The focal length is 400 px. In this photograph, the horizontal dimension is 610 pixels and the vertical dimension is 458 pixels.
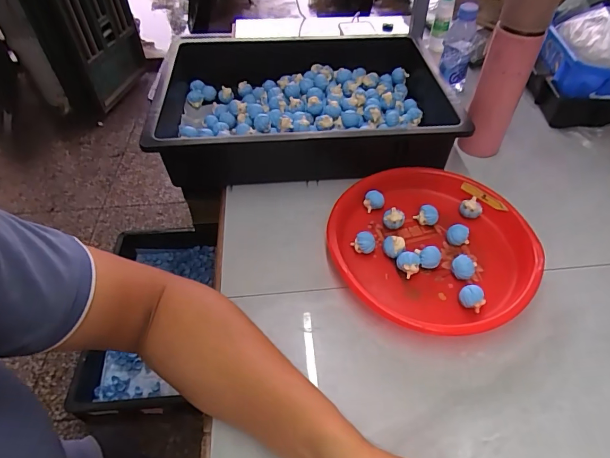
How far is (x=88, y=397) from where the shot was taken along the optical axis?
1.071 metres

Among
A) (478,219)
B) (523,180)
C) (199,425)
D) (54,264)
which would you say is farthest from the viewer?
(199,425)

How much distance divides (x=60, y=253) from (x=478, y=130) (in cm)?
56.5

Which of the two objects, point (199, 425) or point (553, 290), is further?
point (199, 425)

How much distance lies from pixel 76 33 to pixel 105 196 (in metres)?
0.714

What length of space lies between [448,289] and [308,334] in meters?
0.175

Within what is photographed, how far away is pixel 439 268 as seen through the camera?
485mm

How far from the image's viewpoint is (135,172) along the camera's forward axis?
1.687 metres

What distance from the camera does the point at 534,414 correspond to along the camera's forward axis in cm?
37.9

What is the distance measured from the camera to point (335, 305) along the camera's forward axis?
1.522 ft

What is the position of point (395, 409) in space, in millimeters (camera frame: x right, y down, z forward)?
(89, 177, 387)

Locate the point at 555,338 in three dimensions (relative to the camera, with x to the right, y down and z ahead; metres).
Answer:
(0.277, 0.120, 0.430)

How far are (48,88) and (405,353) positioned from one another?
2229 millimetres

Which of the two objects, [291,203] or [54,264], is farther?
[291,203]

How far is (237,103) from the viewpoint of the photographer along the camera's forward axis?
0.672 metres

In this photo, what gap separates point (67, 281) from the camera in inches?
12.56

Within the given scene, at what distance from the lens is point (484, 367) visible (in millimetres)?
410

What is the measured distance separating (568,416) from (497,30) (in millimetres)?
476

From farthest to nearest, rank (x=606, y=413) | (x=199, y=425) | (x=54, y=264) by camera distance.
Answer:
(x=199, y=425) → (x=606, y=413) → (x=54, y=264)

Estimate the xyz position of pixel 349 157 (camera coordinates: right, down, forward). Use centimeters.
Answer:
(6.3, -10.2, 56.0)

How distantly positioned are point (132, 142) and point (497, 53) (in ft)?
5.403

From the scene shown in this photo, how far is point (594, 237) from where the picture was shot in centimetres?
52.8

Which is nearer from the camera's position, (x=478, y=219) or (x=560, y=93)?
(x=478, y=219)
